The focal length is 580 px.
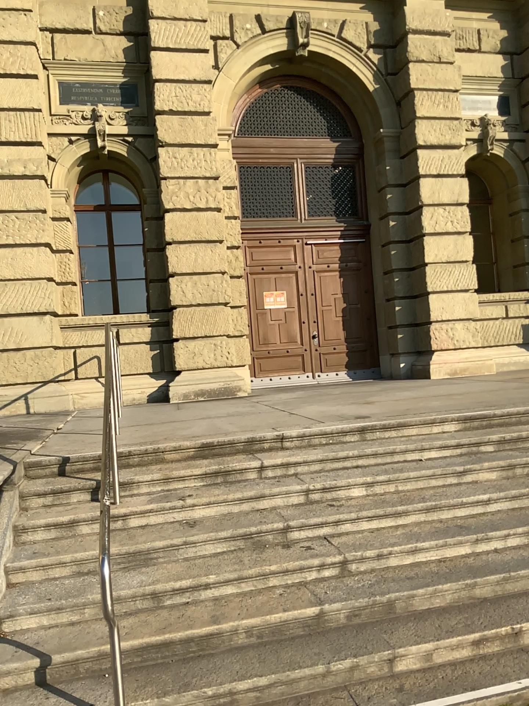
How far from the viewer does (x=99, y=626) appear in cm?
301

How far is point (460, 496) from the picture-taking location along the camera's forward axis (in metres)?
4.18

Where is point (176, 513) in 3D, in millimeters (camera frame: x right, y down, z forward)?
(-567, 1092, 3799)

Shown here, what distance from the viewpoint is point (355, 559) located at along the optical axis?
3492 mm

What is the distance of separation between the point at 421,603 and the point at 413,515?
78 cm

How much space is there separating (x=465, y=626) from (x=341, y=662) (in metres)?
0.73

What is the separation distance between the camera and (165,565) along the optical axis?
11.1 ft

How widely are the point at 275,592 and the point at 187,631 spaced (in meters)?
0.53

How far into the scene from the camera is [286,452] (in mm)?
4500

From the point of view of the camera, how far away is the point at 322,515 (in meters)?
3.84

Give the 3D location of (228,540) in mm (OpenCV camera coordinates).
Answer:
(-214, 1208, 3609)

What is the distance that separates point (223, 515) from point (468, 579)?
5.04 ft

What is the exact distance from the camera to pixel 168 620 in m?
3.03

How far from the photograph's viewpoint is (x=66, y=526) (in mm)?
3676

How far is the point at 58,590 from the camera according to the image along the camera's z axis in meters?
3.23

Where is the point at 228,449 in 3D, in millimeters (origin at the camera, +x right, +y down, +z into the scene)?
(-264, 795, 4449)
